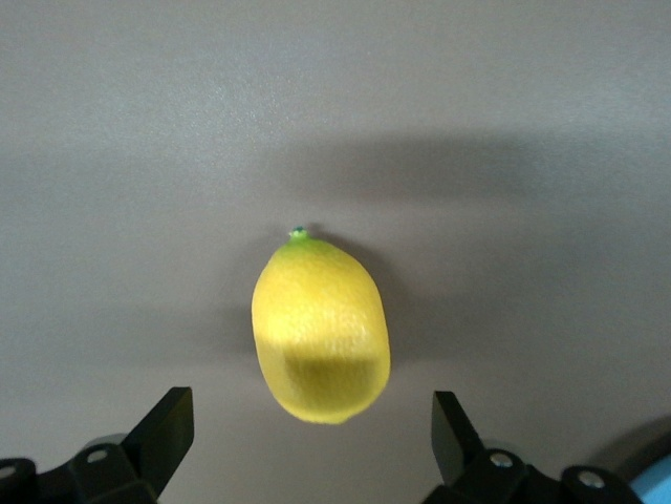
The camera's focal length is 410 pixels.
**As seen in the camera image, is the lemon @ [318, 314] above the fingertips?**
Yep.

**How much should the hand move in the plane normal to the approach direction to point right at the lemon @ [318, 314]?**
0.002 metres right, then 0.038 metres up.

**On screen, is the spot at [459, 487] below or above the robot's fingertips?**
Below.

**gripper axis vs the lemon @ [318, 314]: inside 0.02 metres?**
Nope.

